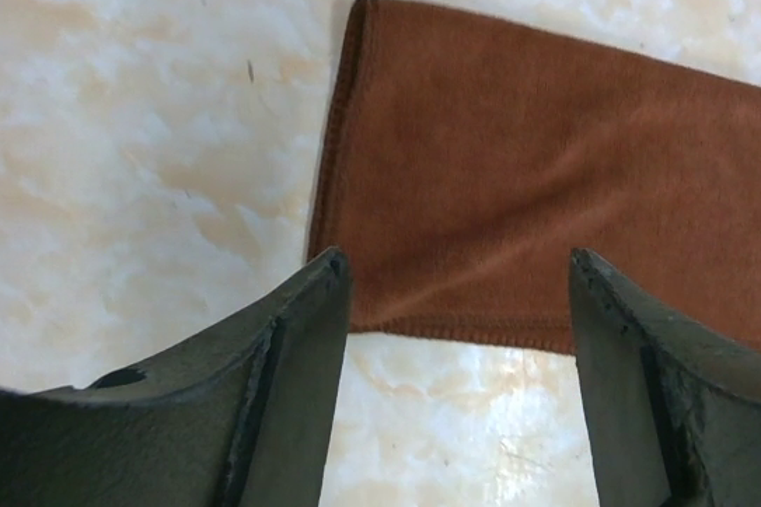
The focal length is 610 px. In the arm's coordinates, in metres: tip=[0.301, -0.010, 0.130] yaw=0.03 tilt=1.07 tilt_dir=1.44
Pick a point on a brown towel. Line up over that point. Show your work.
Brown towel: at (695, 185)
Going straight down, the gripper lands at: (384, 276)
Gap right in the image ≈ 0.161 m
Gap up in the image ≈ 0.049 m
Image right, in the arm's axes = (cos(yaw), sin(yaw)) = (cos(0.03), sin(0.03)) = (1.000, 0.030)
Image up, in the arm's axes = (-sin(yaw), cos(yaw)) = (-0.030, 1.000)
Move = gap right · image right + gap up · image up = 0.161 · (1.000, 0.030) + 0.049 · (-0.030, 1.000) = (0.160, 0.054) m
New position = tip + move = (0.301, -0.010) + (0.160, 0.054) = (0.461, 0.044) m
Length of the move = √(0.160² + 0.054²) = 0.169 m
Lined up before the move (within 0.02 m)? 0.169 ≥ 0.02, so no
